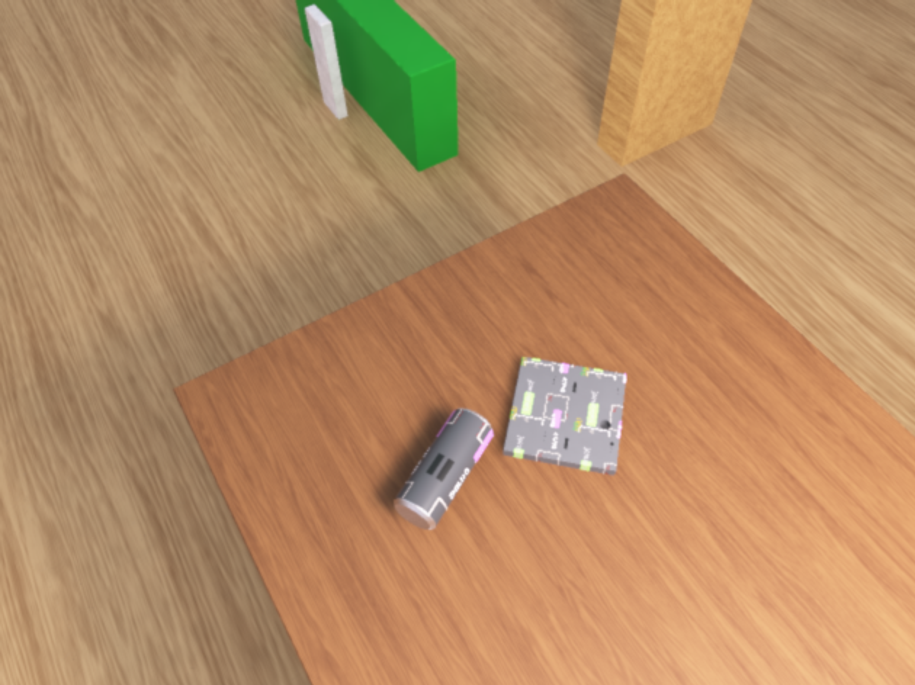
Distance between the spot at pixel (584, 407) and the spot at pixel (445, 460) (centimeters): 18.9 cm
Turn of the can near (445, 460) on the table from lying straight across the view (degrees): 59°
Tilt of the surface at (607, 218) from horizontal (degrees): 0°
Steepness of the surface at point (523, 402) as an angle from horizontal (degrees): 0°
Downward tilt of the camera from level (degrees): 55°
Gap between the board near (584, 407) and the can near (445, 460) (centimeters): 1.6 cm
